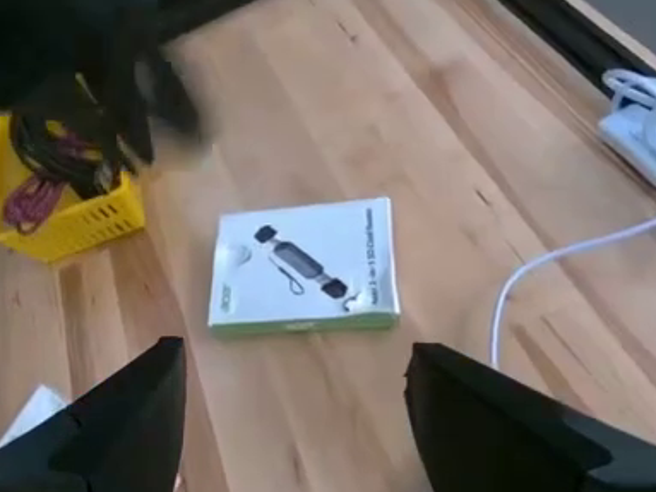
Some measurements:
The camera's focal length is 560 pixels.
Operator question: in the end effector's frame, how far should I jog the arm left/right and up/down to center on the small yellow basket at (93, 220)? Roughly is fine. 5 in left, 2 in down.
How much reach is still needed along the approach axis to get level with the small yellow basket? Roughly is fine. 12 in.
